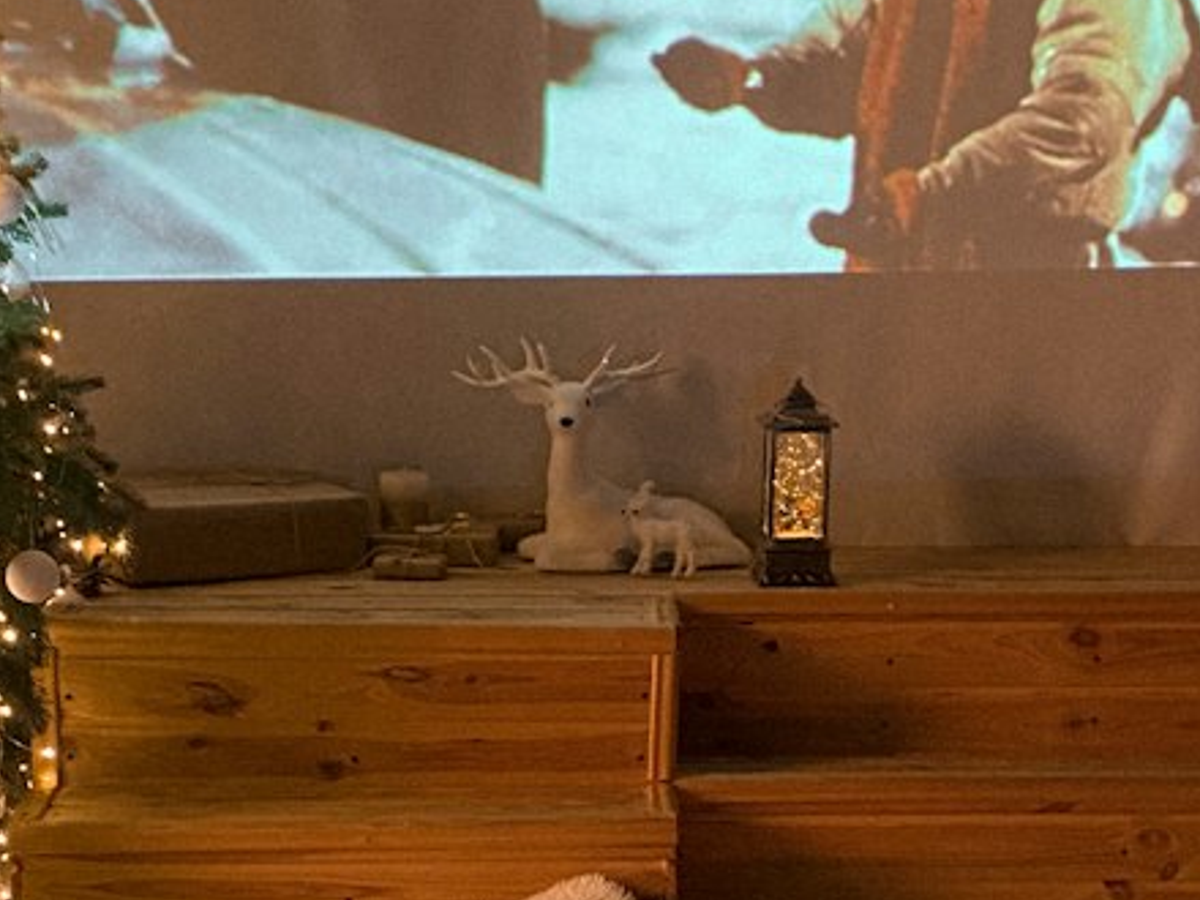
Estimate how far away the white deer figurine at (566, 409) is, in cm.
385.2
